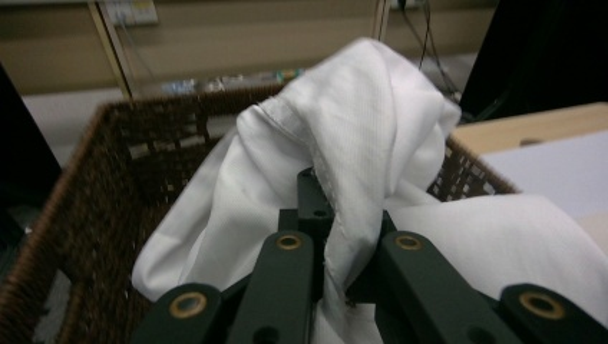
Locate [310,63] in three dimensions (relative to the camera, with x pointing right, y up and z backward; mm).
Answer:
(28, 493, -1411)

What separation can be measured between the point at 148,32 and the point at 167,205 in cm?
105.8

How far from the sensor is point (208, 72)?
1.284m

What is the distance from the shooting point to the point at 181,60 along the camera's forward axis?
1.221m

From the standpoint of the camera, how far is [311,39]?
1342mm

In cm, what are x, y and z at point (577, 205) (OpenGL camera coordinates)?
(30.7, -3.8, -34.7)

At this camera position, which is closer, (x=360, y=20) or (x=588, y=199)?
(x=588, y=199)

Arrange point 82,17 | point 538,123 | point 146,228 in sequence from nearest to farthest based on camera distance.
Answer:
point 146,228, point 538,123, point 82,17

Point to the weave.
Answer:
(101, 178)

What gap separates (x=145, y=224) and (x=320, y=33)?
1241mm

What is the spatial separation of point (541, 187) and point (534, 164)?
49mm

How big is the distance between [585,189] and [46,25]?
139.3cm

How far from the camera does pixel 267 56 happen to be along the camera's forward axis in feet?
4.346

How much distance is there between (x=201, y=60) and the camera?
1246 millimetres

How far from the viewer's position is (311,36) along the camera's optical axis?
1336 millimetres

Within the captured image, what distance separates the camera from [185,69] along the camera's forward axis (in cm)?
124.6

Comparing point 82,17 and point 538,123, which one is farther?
point 82,17

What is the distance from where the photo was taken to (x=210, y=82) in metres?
1.300
